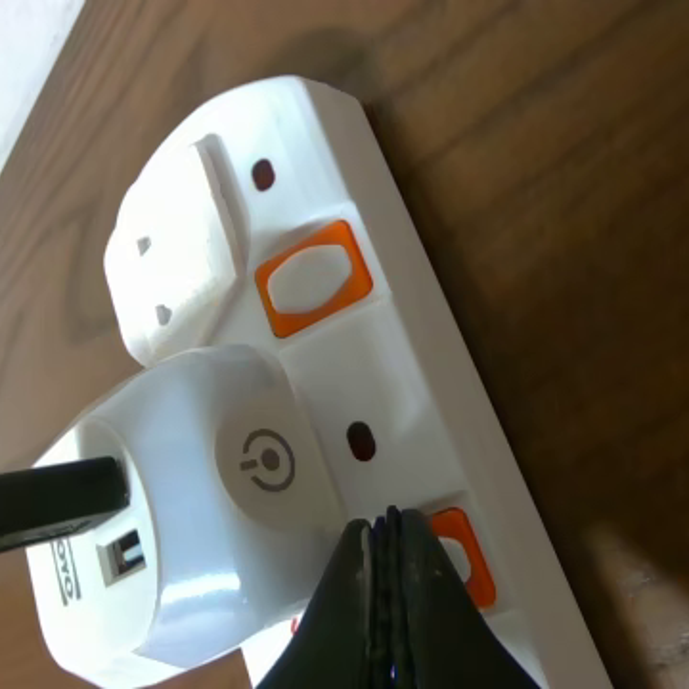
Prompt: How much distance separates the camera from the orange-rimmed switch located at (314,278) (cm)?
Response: 11.5 centimeters

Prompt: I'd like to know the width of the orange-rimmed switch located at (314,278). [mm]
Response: 15 millimeters

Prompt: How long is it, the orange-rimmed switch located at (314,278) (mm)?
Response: 21 millimeters

